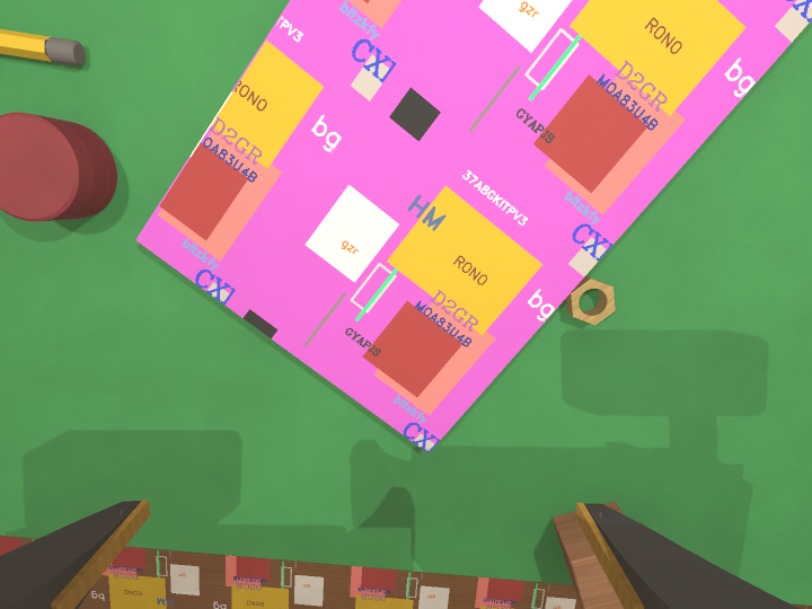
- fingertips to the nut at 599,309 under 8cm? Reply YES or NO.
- NO.
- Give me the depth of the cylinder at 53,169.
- 20.2cm.
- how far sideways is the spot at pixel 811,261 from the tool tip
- Right by 19.8cm.
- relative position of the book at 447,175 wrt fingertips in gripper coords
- Right by 2.8cm; up by 8.1cm; forward by 11.7cm.
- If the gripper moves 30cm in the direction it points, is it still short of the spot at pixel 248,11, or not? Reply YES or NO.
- NO.
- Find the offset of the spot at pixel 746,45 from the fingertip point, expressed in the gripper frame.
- Right by 14.7cm; up by 13.2cm; forward by 11.3cm.
